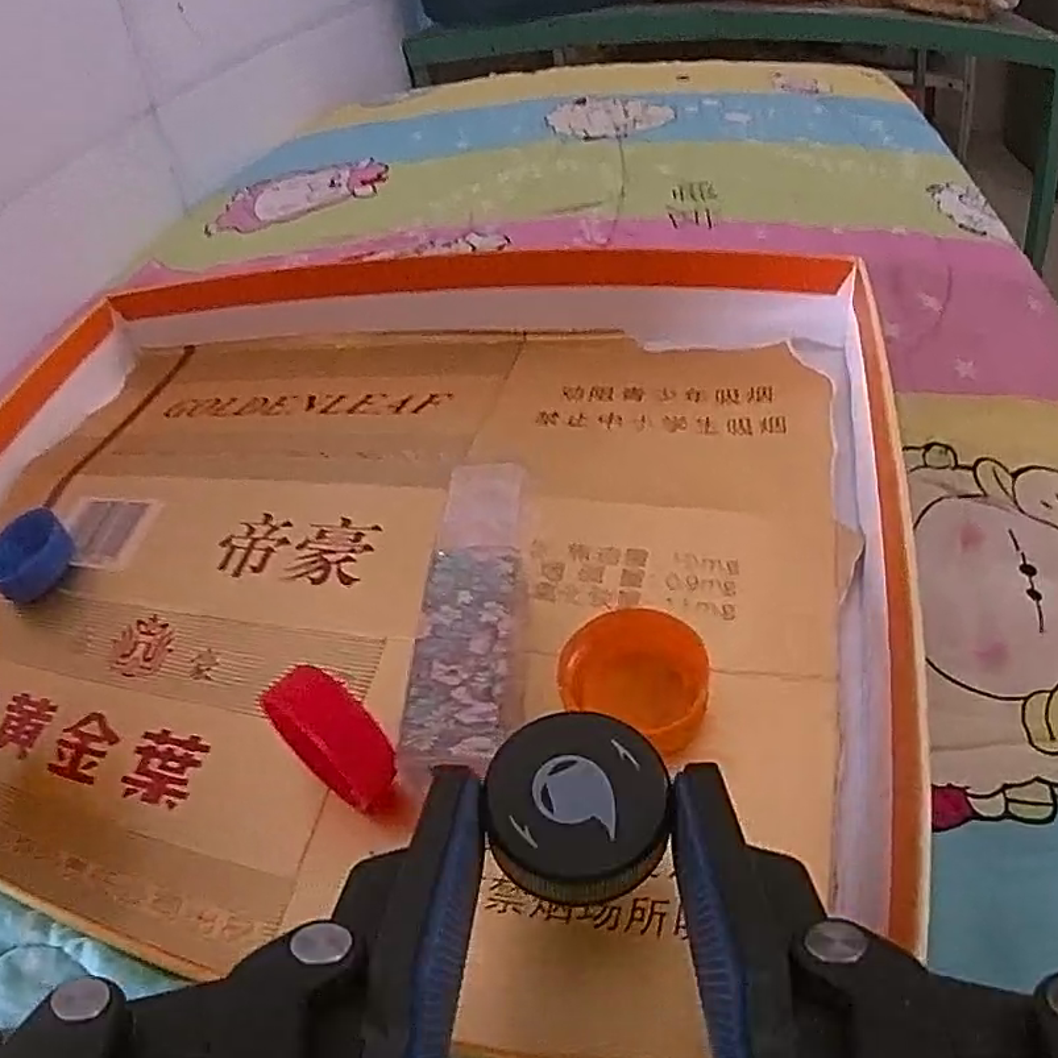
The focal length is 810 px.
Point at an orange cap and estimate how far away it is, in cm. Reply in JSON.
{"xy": [634, 675], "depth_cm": 16.8}
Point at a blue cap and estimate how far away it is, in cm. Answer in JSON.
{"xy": [32, 556], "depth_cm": 20.6}
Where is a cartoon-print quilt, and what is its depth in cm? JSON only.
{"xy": [1053, 569], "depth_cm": 18.2}
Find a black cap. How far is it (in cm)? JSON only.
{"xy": [579, 809], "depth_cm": 11.8}
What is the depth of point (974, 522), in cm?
19.6
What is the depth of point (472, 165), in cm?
42.7
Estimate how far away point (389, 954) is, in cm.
7.8
